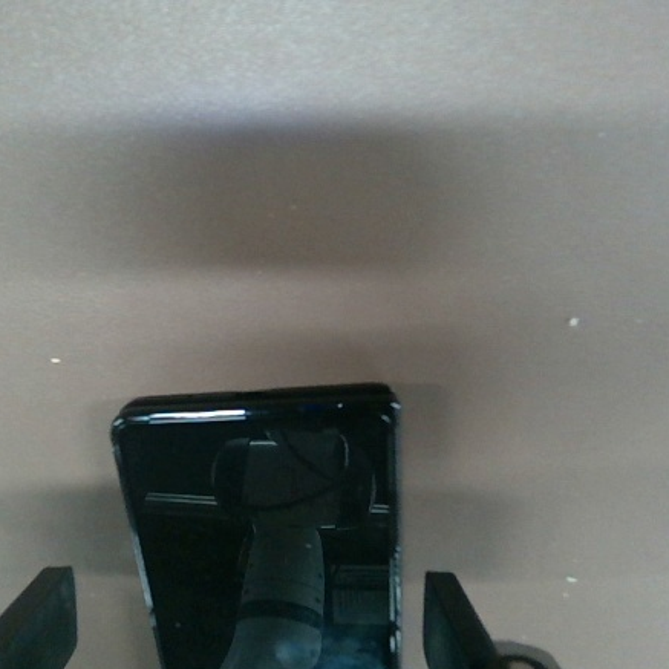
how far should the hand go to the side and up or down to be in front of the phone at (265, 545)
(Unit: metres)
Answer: 0.003 m to the right, 0.015 m up
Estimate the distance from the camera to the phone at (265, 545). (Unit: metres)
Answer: 0.155 m
